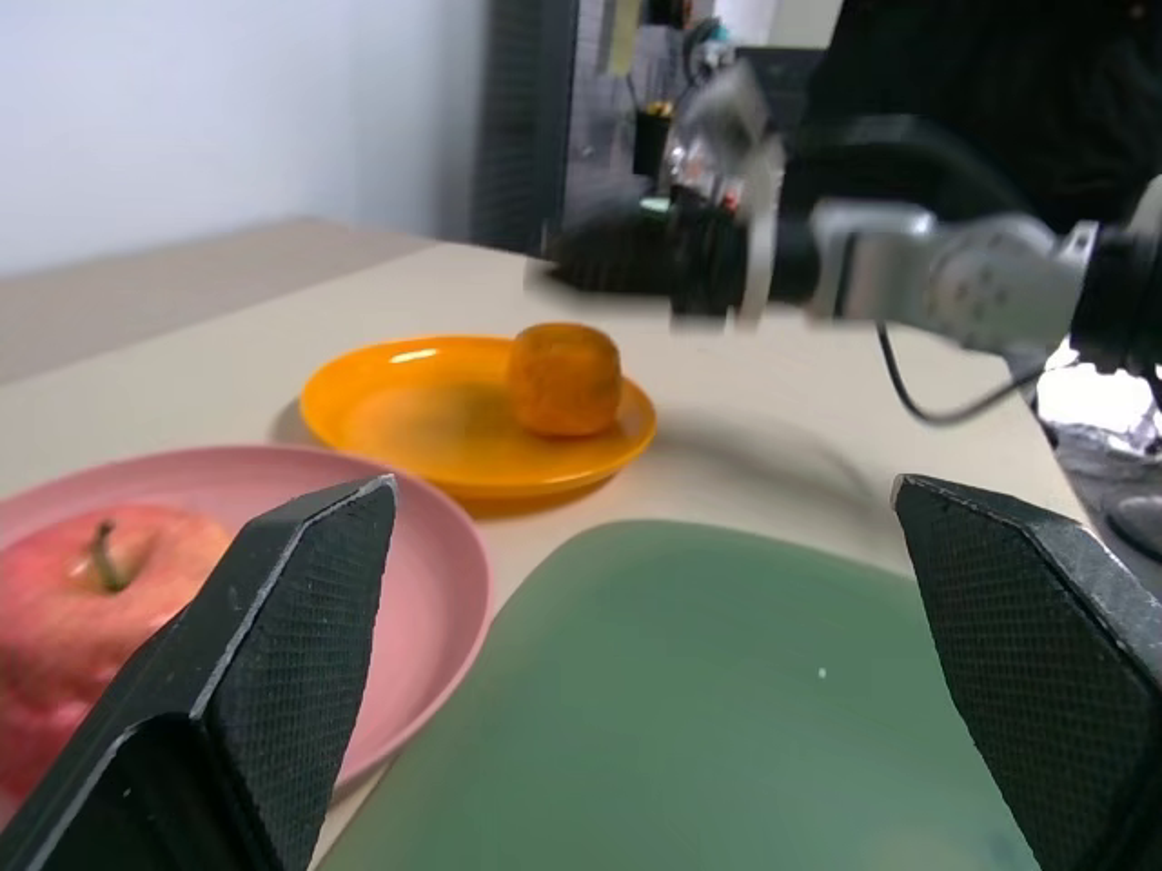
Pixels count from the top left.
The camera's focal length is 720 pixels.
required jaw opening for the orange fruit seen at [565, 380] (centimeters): 6.3
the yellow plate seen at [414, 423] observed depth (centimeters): 41.0
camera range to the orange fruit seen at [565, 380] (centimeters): 38.2
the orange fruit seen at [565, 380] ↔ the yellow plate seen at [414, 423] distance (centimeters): 9.4
